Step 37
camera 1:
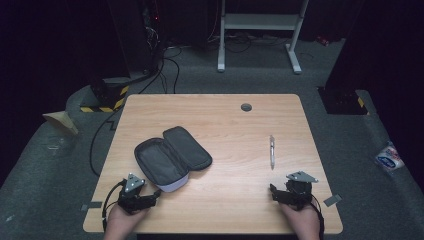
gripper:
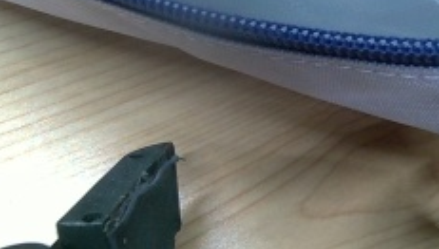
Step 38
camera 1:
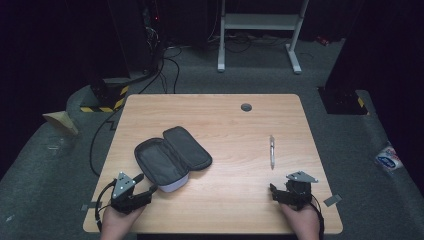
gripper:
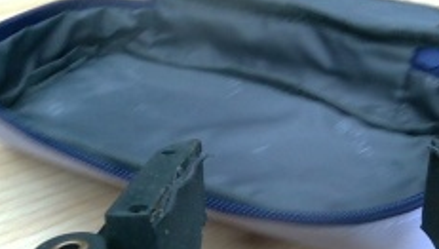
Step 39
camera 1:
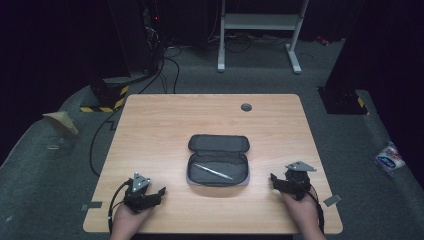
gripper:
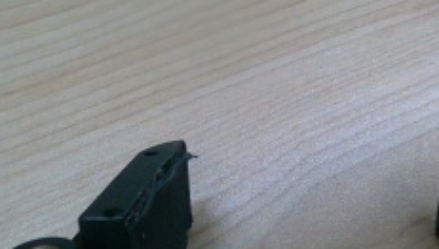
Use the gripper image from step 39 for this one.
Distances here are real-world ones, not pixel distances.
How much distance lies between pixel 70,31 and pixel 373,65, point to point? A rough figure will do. approximately 4 in
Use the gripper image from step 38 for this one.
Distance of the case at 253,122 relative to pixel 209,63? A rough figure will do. approximately 2 in
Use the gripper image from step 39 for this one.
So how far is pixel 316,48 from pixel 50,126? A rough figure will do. approximately 3 in
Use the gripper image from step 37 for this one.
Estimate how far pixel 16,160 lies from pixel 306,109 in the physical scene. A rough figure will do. approximately 3 in
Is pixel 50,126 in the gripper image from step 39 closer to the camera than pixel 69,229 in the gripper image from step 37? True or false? false
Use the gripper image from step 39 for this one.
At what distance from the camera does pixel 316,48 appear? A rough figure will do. approximately 5 in
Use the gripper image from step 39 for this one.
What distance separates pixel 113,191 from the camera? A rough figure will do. approximately 3 in
